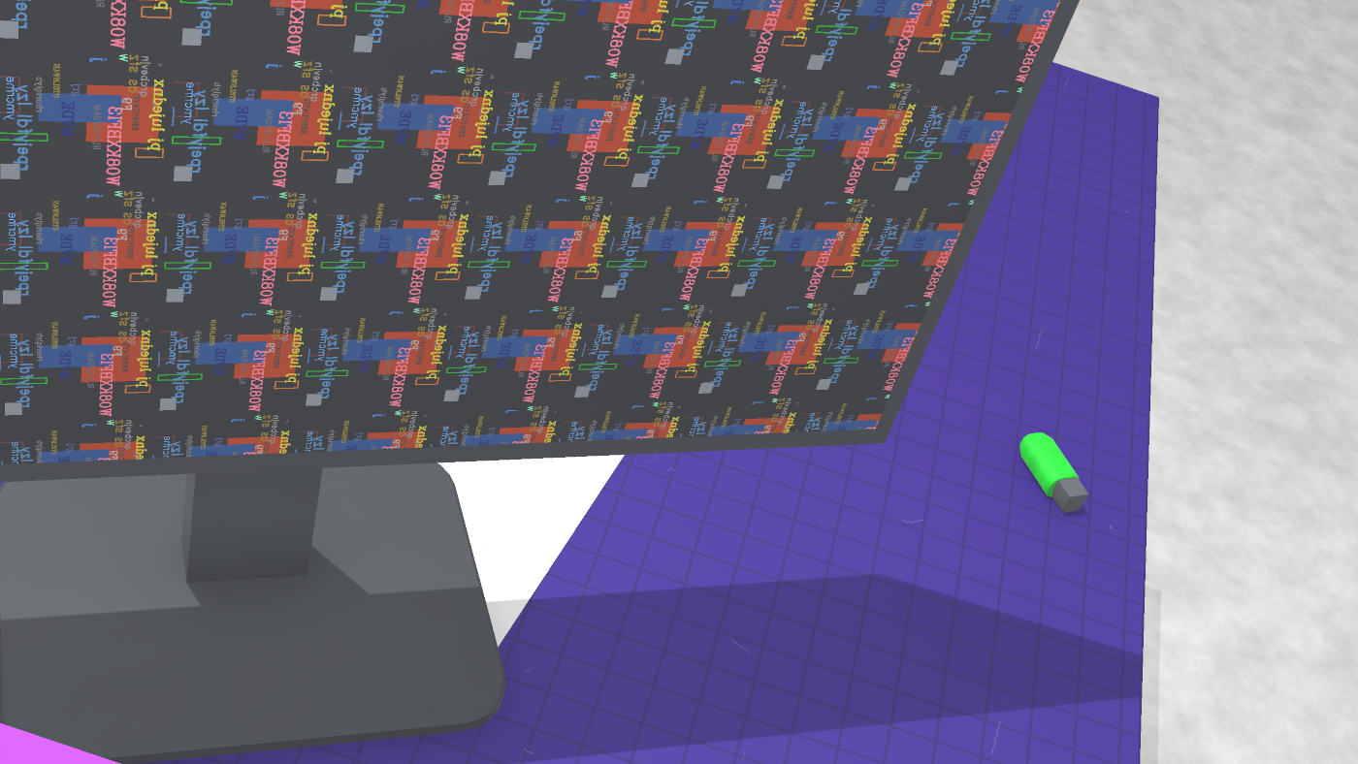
### The plug at (1052, 471) and the surface at (482, 459): which of them is farther from the lens?
plug at (1052, 471)

### Find out if the monitor at (430, 310) is farther than 60 inches from the camera
Write 1 for yes and 0 for no.
0

### What distance separates the surface at (307, 740) from the camera, in inches? Just the number.
31.0

